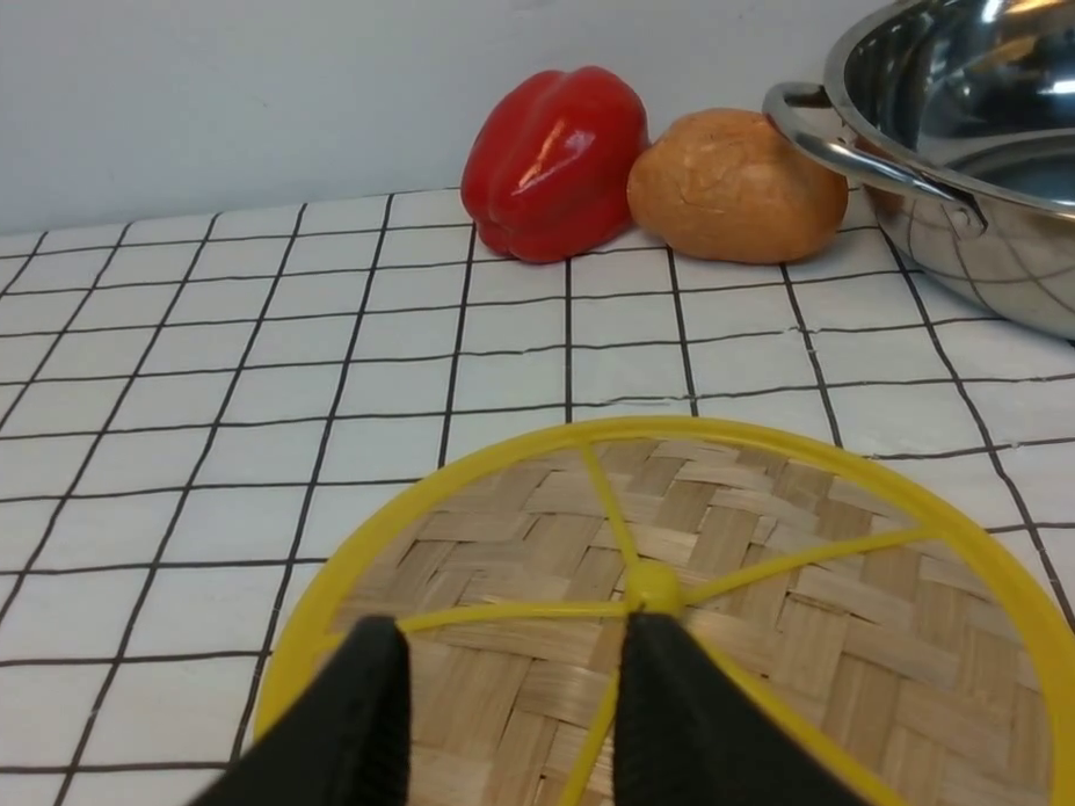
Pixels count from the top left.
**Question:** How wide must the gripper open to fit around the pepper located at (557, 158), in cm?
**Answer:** Looks like 7.0 cm.

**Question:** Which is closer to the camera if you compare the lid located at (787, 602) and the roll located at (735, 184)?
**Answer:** That's the lid.

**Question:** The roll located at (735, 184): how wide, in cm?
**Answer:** I'd put it at 6.0 cm.

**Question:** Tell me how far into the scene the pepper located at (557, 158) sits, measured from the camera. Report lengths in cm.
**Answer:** About 44.2 cm from the camera.

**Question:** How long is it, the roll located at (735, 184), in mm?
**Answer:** 90 mm.

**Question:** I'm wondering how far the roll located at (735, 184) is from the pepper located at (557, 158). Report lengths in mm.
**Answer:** Roughly 76 mm in a straight line.

